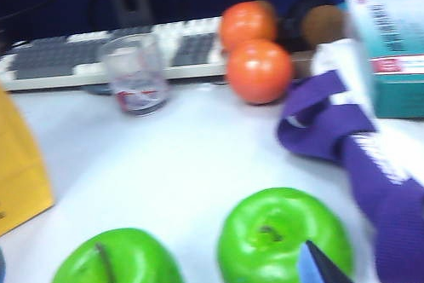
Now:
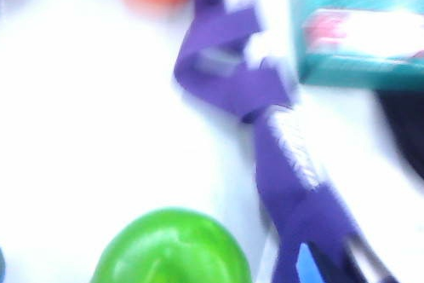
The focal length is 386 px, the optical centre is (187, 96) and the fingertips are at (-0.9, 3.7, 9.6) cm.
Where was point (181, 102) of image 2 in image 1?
[285, 161]
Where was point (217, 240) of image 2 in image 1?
[312, 199]
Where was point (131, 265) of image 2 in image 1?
[244, 221]
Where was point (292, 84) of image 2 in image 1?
[371, 116]
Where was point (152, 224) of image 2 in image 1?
[259, 195]
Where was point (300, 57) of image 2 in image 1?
[374, 95]
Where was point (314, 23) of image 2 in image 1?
[378, 64]
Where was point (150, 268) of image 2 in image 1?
[258, 220]
